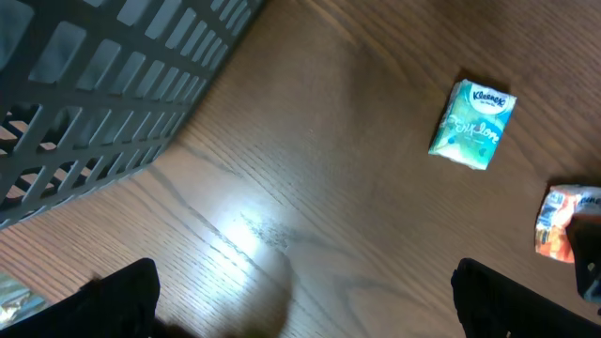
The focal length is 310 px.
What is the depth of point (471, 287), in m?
0.09
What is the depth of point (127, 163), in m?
0.25
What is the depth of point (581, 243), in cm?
27.3
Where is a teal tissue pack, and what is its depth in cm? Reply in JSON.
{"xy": [481, 106], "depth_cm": 28.0}
